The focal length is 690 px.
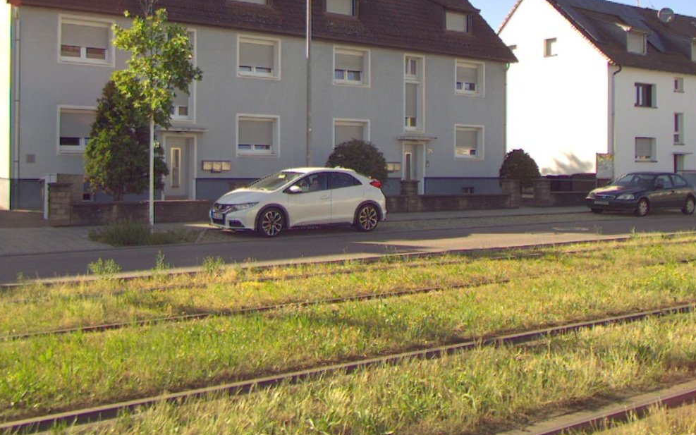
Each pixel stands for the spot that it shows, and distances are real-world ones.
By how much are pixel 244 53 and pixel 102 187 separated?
868 centimetres

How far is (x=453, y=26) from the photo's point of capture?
3239 cm

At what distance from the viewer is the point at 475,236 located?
14.4m

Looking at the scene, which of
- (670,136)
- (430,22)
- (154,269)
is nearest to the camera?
(154,269)

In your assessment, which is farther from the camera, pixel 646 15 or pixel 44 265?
pixel 646 15

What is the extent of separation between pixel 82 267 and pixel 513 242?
7.26 metres

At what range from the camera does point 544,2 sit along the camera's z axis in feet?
132

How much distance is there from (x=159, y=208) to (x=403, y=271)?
1000cm

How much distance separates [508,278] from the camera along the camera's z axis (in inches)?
325

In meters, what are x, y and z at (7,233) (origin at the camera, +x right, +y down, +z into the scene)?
(-6.80, 0.33, 13.23)

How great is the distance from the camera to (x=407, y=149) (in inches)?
1200

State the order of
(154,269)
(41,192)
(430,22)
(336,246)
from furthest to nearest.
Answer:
1. (430,22)
2. (41,192)
3. (336,246)
4. (154,269)

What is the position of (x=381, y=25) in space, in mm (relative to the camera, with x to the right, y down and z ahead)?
(1364, -7719, 28968)

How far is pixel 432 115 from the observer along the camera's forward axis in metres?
30.7

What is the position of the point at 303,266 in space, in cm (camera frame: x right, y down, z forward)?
(-62, 63, 948)

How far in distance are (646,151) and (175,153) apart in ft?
93.0

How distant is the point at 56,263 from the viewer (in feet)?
32.4

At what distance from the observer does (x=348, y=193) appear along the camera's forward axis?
52.7ft

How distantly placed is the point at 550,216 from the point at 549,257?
32.9 feet

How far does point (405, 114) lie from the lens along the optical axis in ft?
99.1

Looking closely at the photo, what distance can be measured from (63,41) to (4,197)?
7.56 metres

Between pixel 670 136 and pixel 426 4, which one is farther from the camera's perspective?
pixel 670 136
